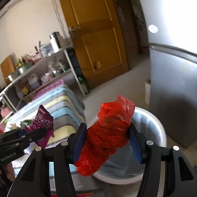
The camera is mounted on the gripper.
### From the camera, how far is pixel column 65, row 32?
1.135 m

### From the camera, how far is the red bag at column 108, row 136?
0.098 m

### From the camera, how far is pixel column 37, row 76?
1.152 m

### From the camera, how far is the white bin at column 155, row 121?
0.226 m

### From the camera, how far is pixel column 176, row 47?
0.251 m

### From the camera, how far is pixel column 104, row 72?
1.373 m

